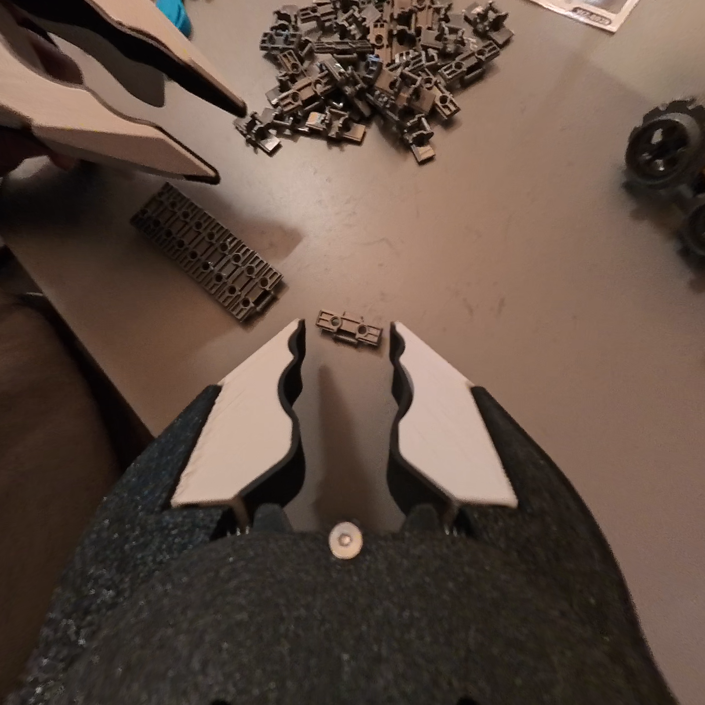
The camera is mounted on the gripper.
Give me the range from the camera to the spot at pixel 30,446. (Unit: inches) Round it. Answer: 5 inches
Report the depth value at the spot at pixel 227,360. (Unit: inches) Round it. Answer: 7 inches
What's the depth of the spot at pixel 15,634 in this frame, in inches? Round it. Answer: 4 inches
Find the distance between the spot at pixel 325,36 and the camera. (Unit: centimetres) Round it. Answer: 21 centimetres
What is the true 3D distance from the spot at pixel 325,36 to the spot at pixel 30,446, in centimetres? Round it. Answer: 31 centimetres
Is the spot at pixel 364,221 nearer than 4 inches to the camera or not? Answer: no
